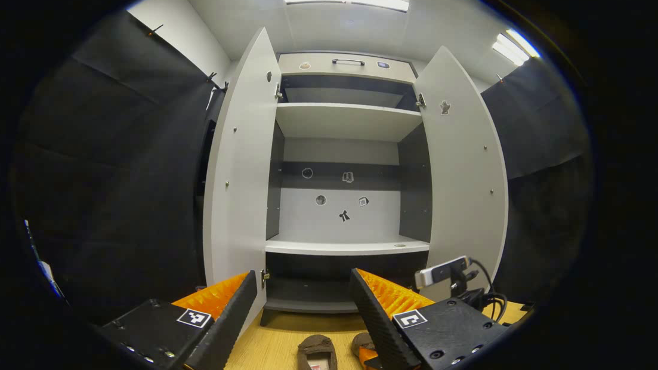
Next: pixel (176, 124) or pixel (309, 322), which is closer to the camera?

pixel (309, 322)

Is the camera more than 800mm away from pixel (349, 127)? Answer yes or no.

no

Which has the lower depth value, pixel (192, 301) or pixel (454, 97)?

pixel (192, 301)

